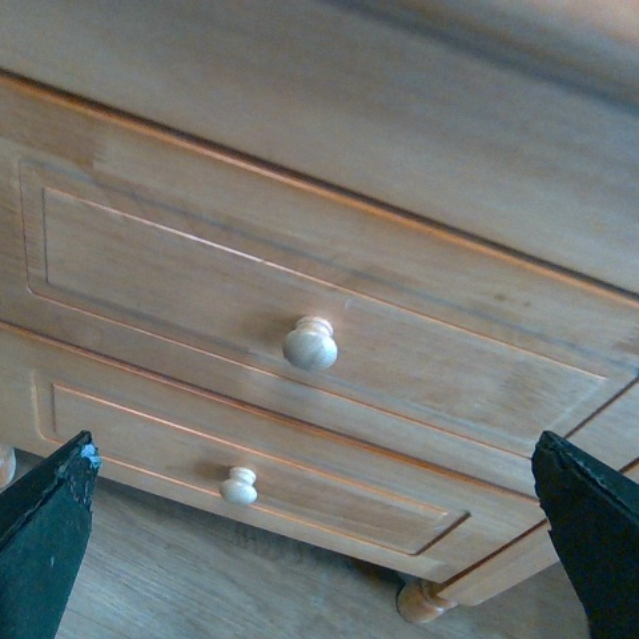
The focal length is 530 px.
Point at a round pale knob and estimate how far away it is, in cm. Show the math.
Location: (310, 349)
Opposite edges: (310, 317), (310, 370)
Size in pixels = 370 - 317 = 53 px
Real size ≈ 2.4 cm
Distance = focal length · real size / size in pixels = 530 · 2.4 / 53 = 24.0 cm
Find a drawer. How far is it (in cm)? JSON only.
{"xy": [172, 439], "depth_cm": 34.9}
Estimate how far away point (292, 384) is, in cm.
28.3
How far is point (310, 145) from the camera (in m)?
0.188
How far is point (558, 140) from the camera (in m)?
0.169
